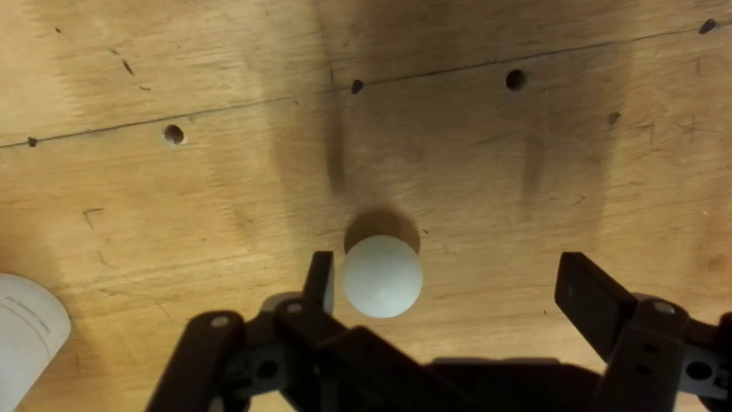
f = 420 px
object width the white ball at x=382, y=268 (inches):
1.5
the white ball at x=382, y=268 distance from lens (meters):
0.187
